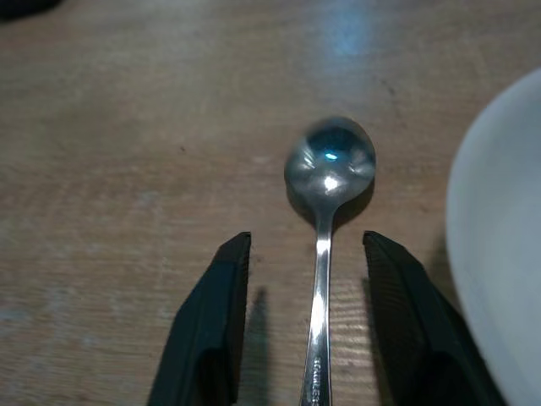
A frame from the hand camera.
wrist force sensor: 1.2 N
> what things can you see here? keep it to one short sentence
a metal spoon and part of a white round dish on a wooden surface, with the dark gripper fingers in front.
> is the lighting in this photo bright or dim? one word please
dim
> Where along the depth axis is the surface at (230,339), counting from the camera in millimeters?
The depth is 70 millimeters.
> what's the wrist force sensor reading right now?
1.2 N
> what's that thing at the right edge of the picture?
part of a white, rounded dish
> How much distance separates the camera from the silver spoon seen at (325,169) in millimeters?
Somewhere near 132 millimeters.
